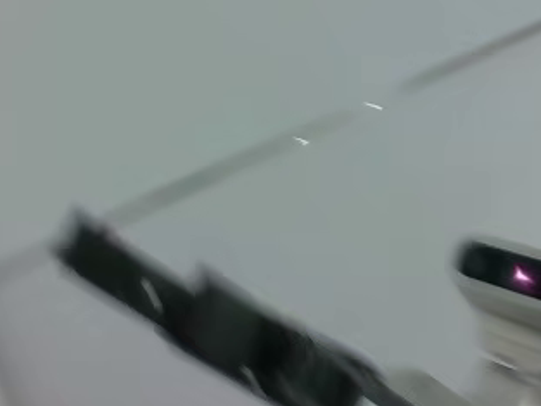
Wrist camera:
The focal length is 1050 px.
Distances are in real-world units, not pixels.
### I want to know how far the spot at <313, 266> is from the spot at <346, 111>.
~4.4 inches

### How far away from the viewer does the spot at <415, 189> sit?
Approximately 29.2 inches.

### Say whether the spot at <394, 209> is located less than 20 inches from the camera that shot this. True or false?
False.

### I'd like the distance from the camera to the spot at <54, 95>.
Maybe 29.3 inches.

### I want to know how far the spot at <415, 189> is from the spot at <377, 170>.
That's roughly 1.1 inches.

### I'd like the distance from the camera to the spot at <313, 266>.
Close to 29.1 inches.

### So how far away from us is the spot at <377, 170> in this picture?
Close to 29.3 inches.

